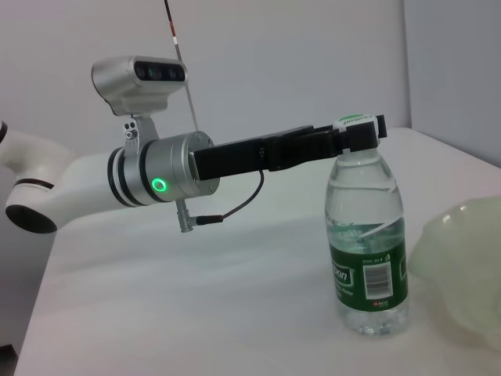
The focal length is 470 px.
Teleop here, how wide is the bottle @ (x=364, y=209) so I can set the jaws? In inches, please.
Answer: Around 2.2 inches.
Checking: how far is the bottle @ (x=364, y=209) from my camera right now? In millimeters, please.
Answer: Around 349 millimeters.
